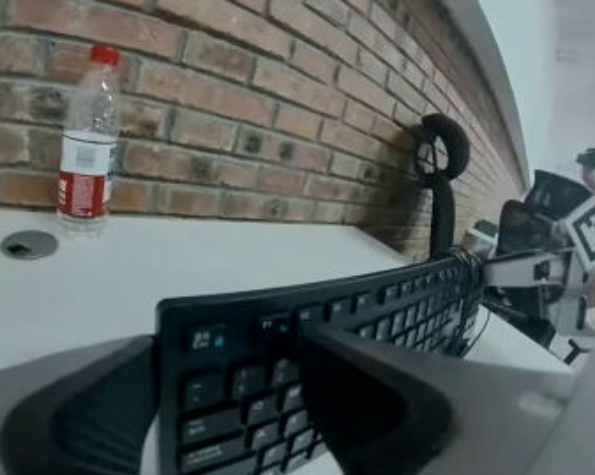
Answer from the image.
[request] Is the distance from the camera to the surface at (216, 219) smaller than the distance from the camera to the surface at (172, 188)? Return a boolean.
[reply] false
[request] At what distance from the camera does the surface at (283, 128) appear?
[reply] about 464 mm
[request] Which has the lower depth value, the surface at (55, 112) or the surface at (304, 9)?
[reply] the surface at (55, 112)
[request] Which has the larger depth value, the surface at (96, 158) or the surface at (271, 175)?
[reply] the surface at (271, 175)
